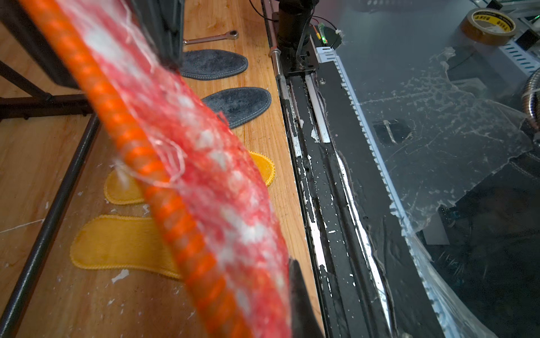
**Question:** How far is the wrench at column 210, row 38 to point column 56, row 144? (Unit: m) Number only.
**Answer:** 0.335

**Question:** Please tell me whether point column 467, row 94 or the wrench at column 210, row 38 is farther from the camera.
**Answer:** wrench at column 210, row 38

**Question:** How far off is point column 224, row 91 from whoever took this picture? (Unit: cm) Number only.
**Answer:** 34.7

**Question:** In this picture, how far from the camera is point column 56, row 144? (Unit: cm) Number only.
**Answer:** 31.3

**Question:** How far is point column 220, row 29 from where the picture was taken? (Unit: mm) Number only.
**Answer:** 438

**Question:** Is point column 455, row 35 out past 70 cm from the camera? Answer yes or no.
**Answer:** no

